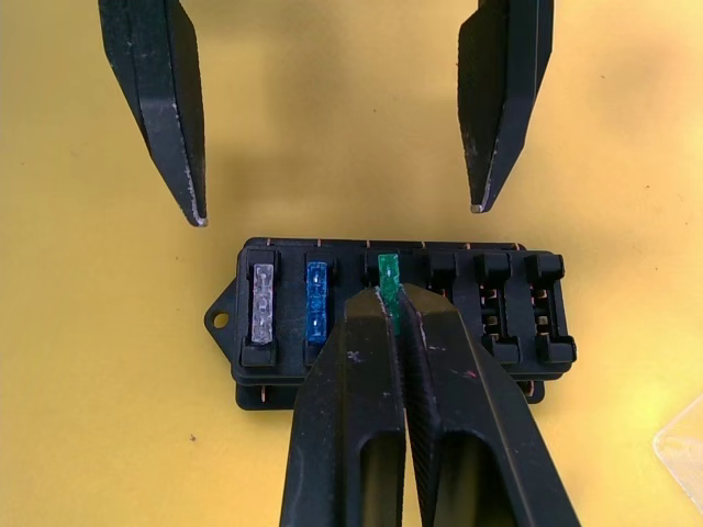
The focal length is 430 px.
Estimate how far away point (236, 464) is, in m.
0.115
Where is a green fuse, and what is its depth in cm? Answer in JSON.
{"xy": [389, 273], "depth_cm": 10.2}
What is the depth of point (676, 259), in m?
0.153
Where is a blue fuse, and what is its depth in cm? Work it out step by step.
Pixel: (315, 326)
Edges: (316, 261), (316, 344)
Size in pixels = 344 − 261 = 83 px
Physical size ≈ 2.2 cm
Depth = focal length × physical size / size in pixels = 430 × 2.2 / 83 = 11.4 cm
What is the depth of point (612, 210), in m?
0.156
